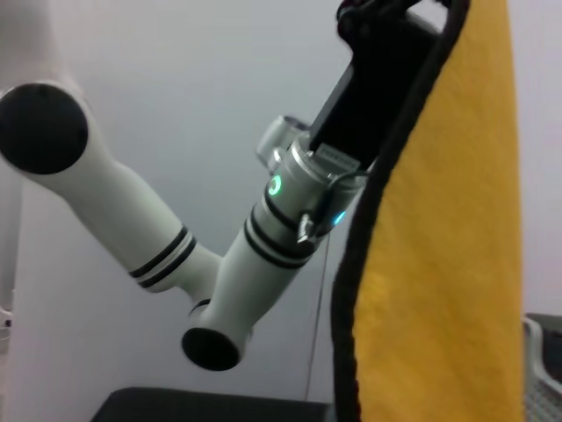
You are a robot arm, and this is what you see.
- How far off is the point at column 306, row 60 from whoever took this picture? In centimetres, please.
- About 70.9 cm.
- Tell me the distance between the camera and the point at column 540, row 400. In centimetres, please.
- About 44.5 cm.
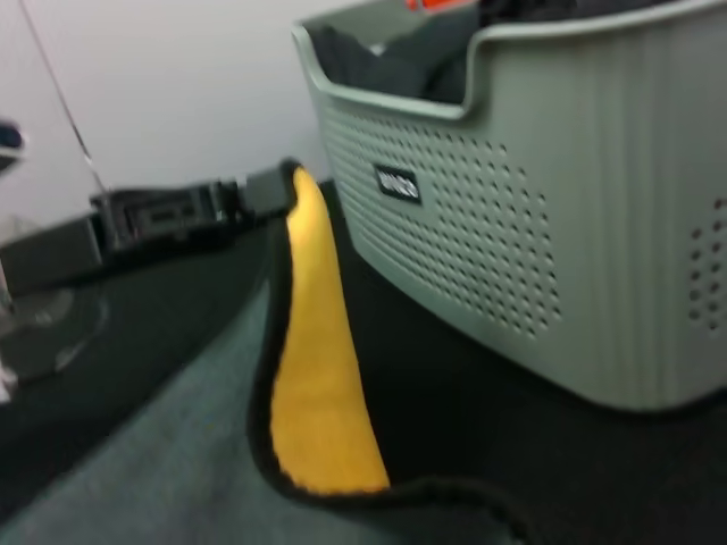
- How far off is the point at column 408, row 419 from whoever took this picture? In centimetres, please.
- About 36.8 cm.
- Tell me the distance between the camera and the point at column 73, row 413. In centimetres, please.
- About 44.2 cm.
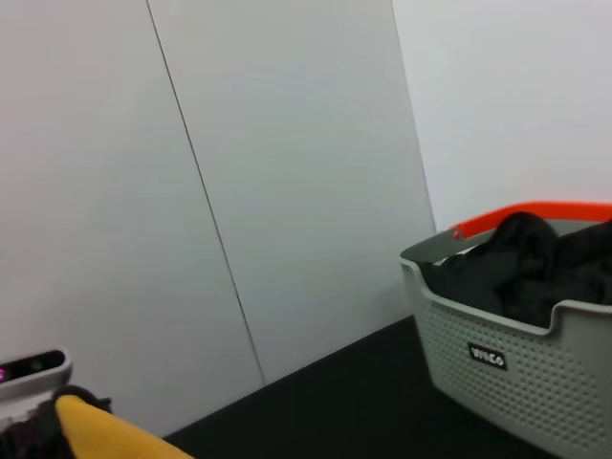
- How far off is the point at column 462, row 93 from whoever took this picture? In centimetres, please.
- About 90.6 cm.
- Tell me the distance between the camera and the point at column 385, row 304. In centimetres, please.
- About 102.7 cm.
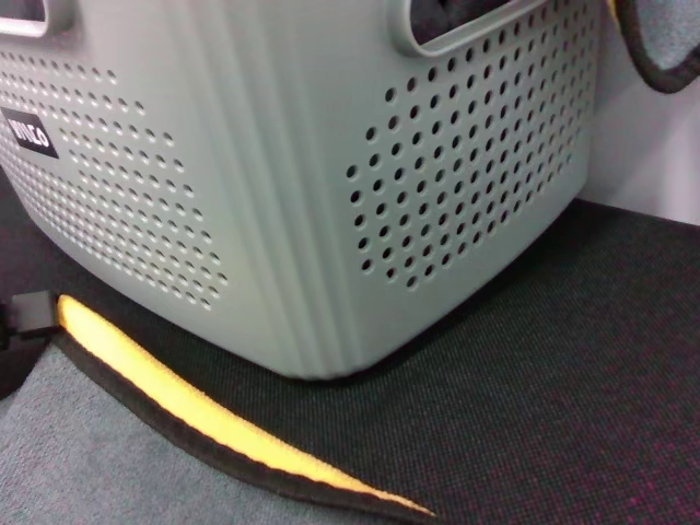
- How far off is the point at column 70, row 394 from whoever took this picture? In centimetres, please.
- About 30.1 cm.
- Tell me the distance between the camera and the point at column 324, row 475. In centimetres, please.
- About 23.8 cm.
